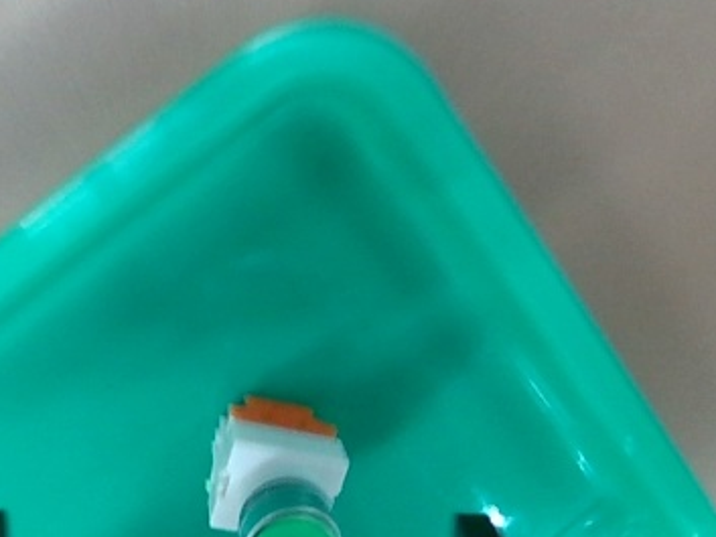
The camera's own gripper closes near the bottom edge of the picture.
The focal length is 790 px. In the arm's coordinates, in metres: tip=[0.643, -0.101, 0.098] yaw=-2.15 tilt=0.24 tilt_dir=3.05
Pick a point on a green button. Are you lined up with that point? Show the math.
Green button: at (280, 493)
Spot straight below the gripper: (215, 333)
Error right in the picture ≈ 0.017 m
Error up in the picture ≈ -0.037 m
Picture right, in the arm's axes = (cos(yaw), sin(yaw)) = (cos(-2.15), sin(-2.15)) = (-0.547, -0.837)
Picture up, in the arm's axes = (-sin(yaw), cos(yaw)) = (0.837, -0.547)
Move = error right * picture right + error up * picture up = 0.017 * (-0.547, -0.837) + (-0.037) * (0.837, -0.547) = (-0.040, 0.006) m
Target = tip + move = (0.643, -0.101) + (-0.040, 0.006) = (0.603, -0.095) m
Distance to move = sqrt((-0.040)^2 + 0.006^2) = 0.040 m
Lined up (within 0.02 m)? 0.040 >= 0.02, so no
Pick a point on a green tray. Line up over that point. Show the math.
Green tray: at (132, 207)
Spot straight below the gripper: (215, 333)
Error right in the picture ≈ -0.023 m
Error up in the picture ≈ 0.047 m
Picture right, in the arm's axes = (cos(yaw), sin(yaw)) = (cos(-2.15), sin(-2.15)) = (-0.547, -0.837)
Picture up, in the arm's axes = (-sin(yaw), cos(yaw)) = (0.837, -0.547)
Move = error right * picture right + error up * picture up = -0.023 * (-0.547, -0.837) + 0.047 * (0.837, -0.547) = (0.052, -0.006) m
Target = tip + move = (0.643, -0.101) + (0.052, -0.006) = (0.695, -0.107) m
Distance to move = sqrt(0.052^2 + (-0.006)^2) = 0.052 m
Already lined up (within 0.02 m)? 0.052 >= 0.02, so no
